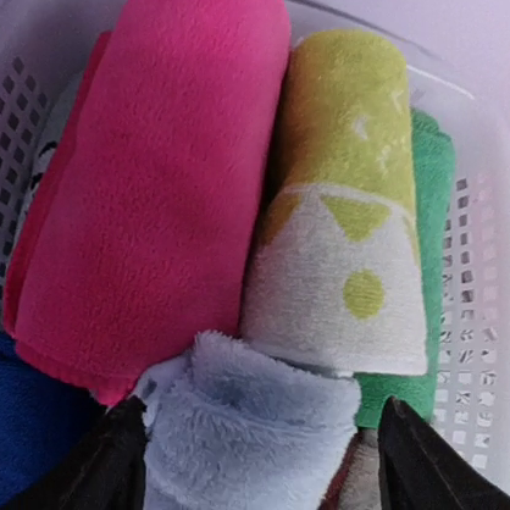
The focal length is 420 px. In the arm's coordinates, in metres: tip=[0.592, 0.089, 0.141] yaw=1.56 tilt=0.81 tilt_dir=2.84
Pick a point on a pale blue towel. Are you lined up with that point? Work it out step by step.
Pale blue towel: at (247, 431)
Where the gripper would land if it went straight down: (254, 417)
Gap right in the image ≈ -0.002 m
Gap up in the image ≈ -0.004 m
Image right, in the arm's axes = (cos(yaw), sin(yaw)) = (cos(1.56), sin(1.56)) = (0.011, 1.000)
Image up, in the arm's axes = (-sin(yaw), cos(yaw)) = (-1.000, 0.011)
Move = gap right · image right + gap up · image up = -0.002 · (0.011, 1.000) + (-0.004) · (-1.000, 0.011) = (0.004, -0.002) m
Goal = tip + move = (0.592, 0.089) + (0.004, -0.002) = (0.596, 0.087) m
Length of the move = √(0.004² + (-0.002)²) = 0.004 m
Lined up (within 0.02 m)? 0.004 < 0.02, so yes
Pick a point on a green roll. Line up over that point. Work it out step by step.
Green roll: at (430, 229)
Where the gripper would land if it went straight down: (254, 417)
Gap right in the image ≈ 0.101 m
Gap up in the image ≈ 0.071 m
Image right, in the arm's axes = (cos(yaw), sin(yaw)) = (cos(1.56), sin(1.56)) = (0.011, 1.000)
Image up, in the arm's axes = (-sin(yaw), cos(yaw)) = (-1.000, 0.011)
Move = gap right · image right + gap up · image up = 0.101 · (0.011, 1.000) + 0.071 · (-1.000, 0.011) = (-0.070, 0.102) m
Goal = tip + move = (0.592, 0.089) + (-0.070, 0.102) = (0.522, 0.191) m
Length of the move = √((-0.070)² + 0.102²) = 0.124 m
Lined up before the move (within 0.02 m)? 0.124 ≥ 0.02, so no
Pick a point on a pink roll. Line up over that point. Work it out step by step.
Pink roll: at (167, 156)
Where the gripper would land if it went straight down: (254, 417)
Gap right in the image ≈ -0.026 m
Gap up in the image ≈ 0.071 m
Image right, in the arm's axes = (cos(yaw), sin(yaw)) = (cos(1.56), sin(1.56)) = (0.011, 1.000)
Image up, in the arm's axes = (-sin(yaw), cos(yaw)) = (-1.000, 0.011)
Move = gap right · image right + gap up · image up = -0.026 · (0.011, 1.000) + 0.071 · (-1.000, 0.011) = (-0.071, -0.025) m
Goal = tip + move = (0.592, 0.089) + (-0.071, -0.025) = (0.521, 0.064) m
Length of the move = √((-0.071)² + (-0.025)²) = 0.075 m
Lined up before the move (within 0.02 m)? 0.075 ≥ 0.02, so no
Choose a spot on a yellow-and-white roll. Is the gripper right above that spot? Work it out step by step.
Yellow-and-white roll: at (344, 205)
Where the gripper would land if it went straight down: (254, 417)
Gap right in the image ≈ 0.032 m
Gap up in the image ≈ 0.063 m
Image right, in the arm's axes = (cos(yaw), sin(yaw)) = (cos(1.56), sin(1.56)) = (0.011, 1.000)
Image up, in the arm's axes = (-sin(yaw), cos(yaw)) = (-1.000, 0.011)
Move = gap right · image right + gap up · image up = 0.032 · (0.011, 1.000) + 0.063 · (-1.000, 0.011) = (-0.063, 0.033) m
Goal = tip + move = (0.592, 0.089) + (-0.063, 0.033) = (0.529, 0.122) m
Length of the move = √((-0.063)² + 0.033²) = 0.071 m
Lined up (within 0.02 m)? 0.071 ≥ 0.02, so no
